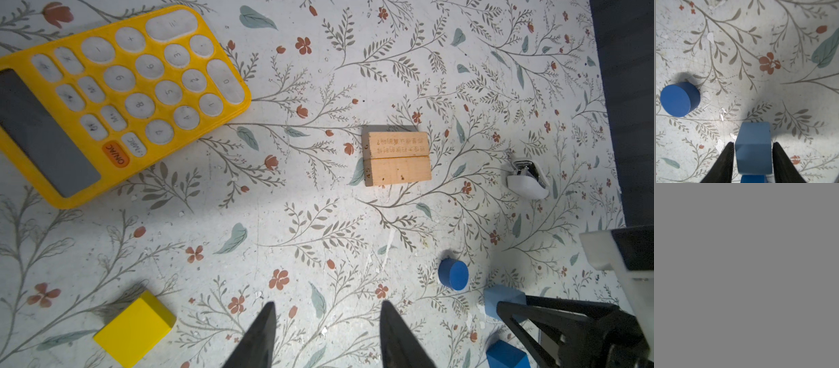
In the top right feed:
The blue short cylinder at pixel [677, 100] is how far from the camera?
1: 0.098 m 2: 0.063 m
Answer: 1
How far from the blue short cylinder at pixel [677, 100] is the point at [733, 122]?
1: 0.024 m 2: 0.085 m 3: 0.056 m 4: 0.037 m
Answer: 3
Pick the nearer of the point at [733, 122] and the light-blue cube at pixel [753, 147].
1: the light-blue cube at pixel [753, 147] 2: the point at [733, 122]
Answer: 1
